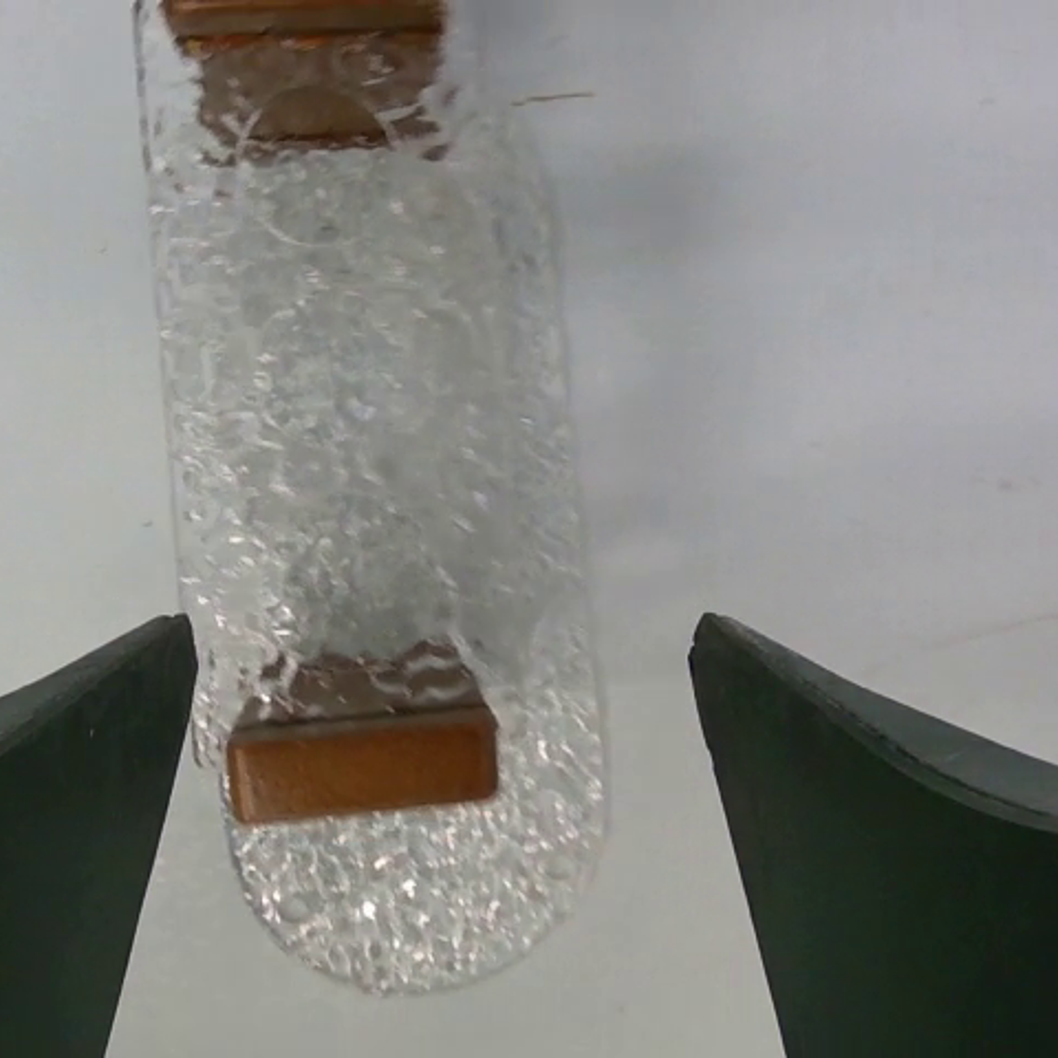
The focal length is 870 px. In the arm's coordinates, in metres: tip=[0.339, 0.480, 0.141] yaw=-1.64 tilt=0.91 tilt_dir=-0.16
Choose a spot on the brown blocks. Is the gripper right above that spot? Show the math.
Brown blocks: at (362, 763)
Spot straight below the gripper: (401, 595)
Offset right in the image ≈ -0.014 m
Offset up in the image ≈ -0.031 m
Image right, in the arm's axes = (cos(yaw), sin(yaw)) = (cos(-1.64), sin(-1.64)) = (-0.069, -0.998)
Image up, in the arm's axes = (-sin(yaw), cos(yaw)) = (0.998, -0.069)
Move = offset right × image right + offset up × image up = -0.014 × (-0.069, -0.998) + (-0.031) × (0.998, -0.069) = (-0.030, 0.016) m
Target = tip + move = (0.339, 0.480) + (-0.030, 0.016) = (0.309, 0.496) m
Distance to move = √((-0.030)² + 0.016²) = 0.034 m
Lined up (within 0.02 m)? 0.034 ≥ 0.02, so no
